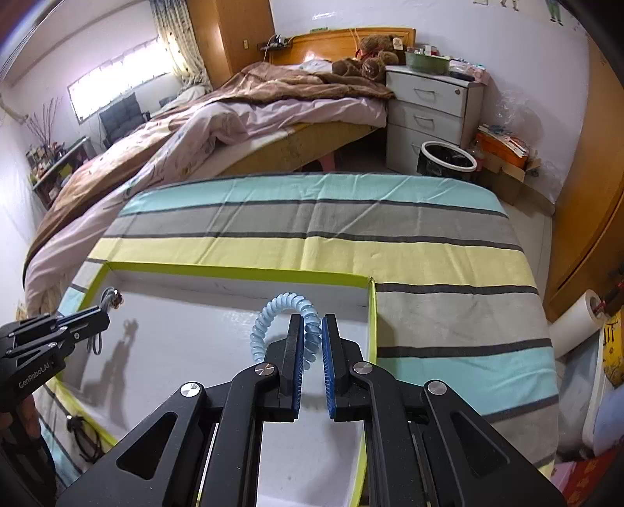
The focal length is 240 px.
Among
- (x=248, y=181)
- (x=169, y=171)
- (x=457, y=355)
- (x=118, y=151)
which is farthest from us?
(x=118, y=151)

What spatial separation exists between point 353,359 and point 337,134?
3.305 ft

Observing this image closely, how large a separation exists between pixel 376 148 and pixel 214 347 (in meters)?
1.35

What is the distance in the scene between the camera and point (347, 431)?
0.12 m

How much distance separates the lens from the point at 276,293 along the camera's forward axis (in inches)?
6.85

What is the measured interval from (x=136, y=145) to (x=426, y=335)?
56.13 inches

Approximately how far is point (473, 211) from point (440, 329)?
151mm

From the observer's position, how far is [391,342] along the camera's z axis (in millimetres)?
150

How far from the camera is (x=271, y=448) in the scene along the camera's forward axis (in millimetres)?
112

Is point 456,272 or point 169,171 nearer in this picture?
point 456,272

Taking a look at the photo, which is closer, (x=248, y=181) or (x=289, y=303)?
(x=289, y=303)

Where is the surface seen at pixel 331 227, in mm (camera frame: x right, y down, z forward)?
(20, -33, 226)

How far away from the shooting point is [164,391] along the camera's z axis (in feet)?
0.45

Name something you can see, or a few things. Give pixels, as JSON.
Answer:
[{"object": "light-blue spiral coil band", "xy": [273, 312]}]

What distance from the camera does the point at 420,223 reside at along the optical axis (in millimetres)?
214

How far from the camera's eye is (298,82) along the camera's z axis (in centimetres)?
94.7

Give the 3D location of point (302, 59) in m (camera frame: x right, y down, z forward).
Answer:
(-0.067, -1.685, 1.465)

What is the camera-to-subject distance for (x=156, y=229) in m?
0.27
